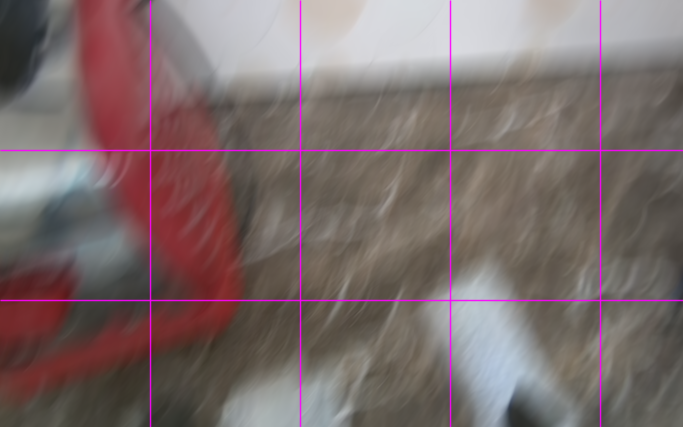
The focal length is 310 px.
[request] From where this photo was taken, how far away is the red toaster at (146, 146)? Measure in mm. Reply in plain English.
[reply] The camera is 167mm from the red toaster at (146, 146).
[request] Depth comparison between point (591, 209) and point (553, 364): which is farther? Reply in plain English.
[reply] Point (591, 209) sits farther back.
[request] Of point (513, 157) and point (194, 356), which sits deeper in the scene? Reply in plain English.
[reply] Point (513, 157), I'd say.
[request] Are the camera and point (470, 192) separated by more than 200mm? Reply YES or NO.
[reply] YES
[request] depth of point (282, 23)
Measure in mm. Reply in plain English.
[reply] About 414mm from the camera.
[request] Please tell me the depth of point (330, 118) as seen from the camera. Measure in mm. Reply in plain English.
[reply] Looks like 418mm.
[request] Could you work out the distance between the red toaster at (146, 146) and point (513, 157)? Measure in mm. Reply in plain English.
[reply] That's roughly 400mm.
